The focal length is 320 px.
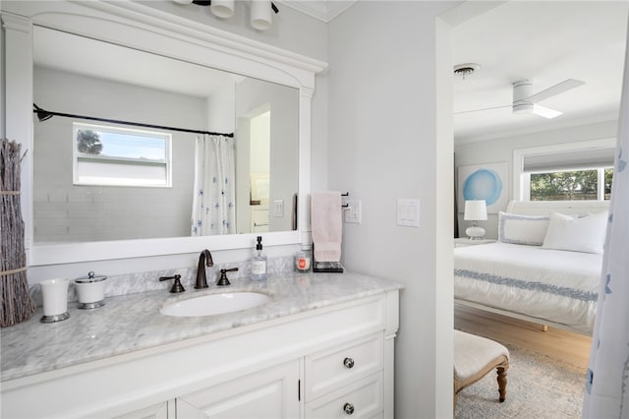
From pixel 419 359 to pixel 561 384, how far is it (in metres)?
1.51

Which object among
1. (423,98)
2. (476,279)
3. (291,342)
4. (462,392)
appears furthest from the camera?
(476,279)

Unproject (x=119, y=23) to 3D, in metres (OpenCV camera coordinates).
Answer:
(-0.79, -0.76, 1.32)

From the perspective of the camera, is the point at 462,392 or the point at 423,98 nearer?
the point at 423,98

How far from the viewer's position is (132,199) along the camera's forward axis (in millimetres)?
1380

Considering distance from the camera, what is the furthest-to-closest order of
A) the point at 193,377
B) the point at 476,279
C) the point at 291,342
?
the point at 476,279, the point at 291,342, the point at 193,377

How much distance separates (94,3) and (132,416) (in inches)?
56.9

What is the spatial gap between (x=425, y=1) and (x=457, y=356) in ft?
5.67

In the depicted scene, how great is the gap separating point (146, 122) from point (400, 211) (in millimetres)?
1203

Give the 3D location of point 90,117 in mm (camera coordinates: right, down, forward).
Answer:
(-891, -366, 1292)

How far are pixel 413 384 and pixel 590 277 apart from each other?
73.3 inches

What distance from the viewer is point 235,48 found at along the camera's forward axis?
5.24 feet

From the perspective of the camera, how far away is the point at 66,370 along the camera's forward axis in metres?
0.79

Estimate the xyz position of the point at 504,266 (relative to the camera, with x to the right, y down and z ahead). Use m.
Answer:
(1.71, 0.51, 2.91)

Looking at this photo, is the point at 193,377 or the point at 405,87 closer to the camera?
the point at 193,377

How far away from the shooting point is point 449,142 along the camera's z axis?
1.39m

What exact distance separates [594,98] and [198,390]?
4568 millimetres

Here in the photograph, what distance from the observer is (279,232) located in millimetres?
1787

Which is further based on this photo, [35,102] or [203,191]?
[203,191]

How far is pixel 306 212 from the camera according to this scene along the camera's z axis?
1.87 metres

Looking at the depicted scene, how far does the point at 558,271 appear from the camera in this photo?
2.57m

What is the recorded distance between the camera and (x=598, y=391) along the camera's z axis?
0.74m

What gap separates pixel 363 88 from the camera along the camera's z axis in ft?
5.58
